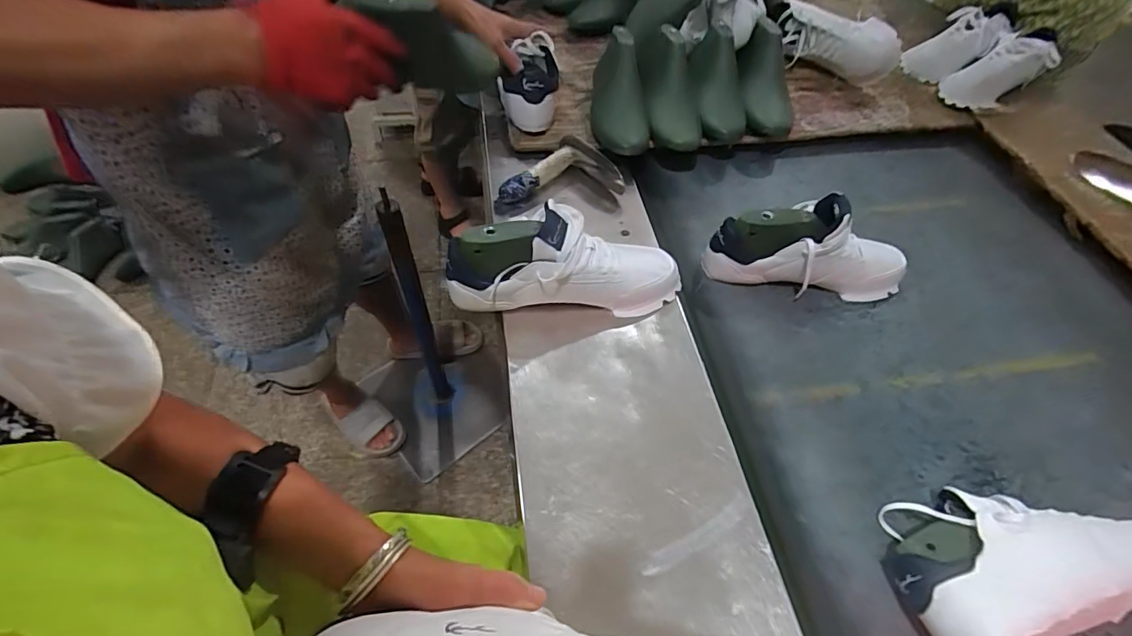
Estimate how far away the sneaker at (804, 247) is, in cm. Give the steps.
Edge pixels: (704, 251), (907, 267)
Real span across the view ≈ 29.2 cm
Span in pixels = √((907 - 704)² + (267 - 251)²) = 204 px
Focal length ≈ 490 px
Depth = focal length · real span / span in pixels = 490 · 29.2 / 204 = 70.1 cm
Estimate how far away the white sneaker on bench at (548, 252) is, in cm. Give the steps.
Edge pixels: (446, 258), (677, 267)
Real span across the view ≈ 29.2 cm
Span in pixels = √((677 - 446)² + (267 - 258)²) = 231 px
Depth = focal length · real span / span in pixels = 490 · 29.2 / 231 = 61.9 cm
